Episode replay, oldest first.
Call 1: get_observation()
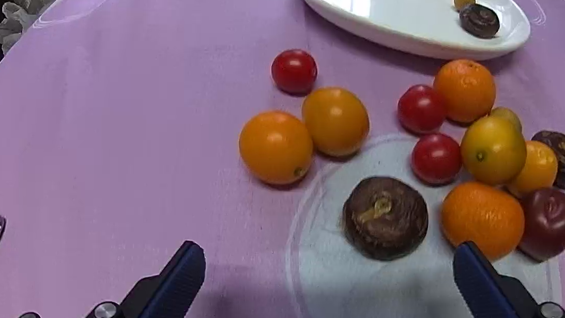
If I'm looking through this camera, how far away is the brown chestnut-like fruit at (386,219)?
Its depth is about 0.142 m.
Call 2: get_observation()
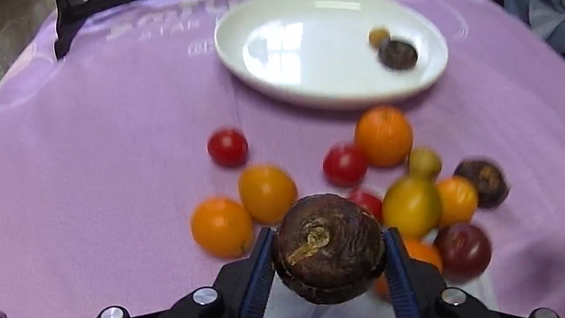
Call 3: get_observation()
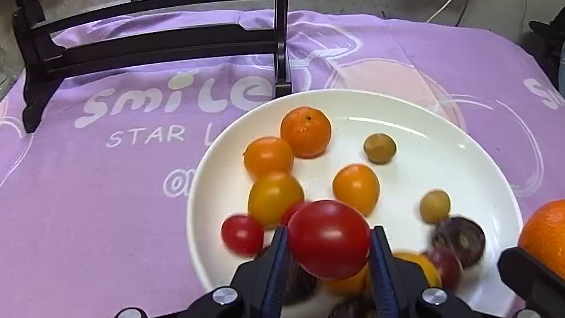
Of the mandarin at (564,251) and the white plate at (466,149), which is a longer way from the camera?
The white plate is further away.
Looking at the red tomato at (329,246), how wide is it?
That'd be about 0.029 m.
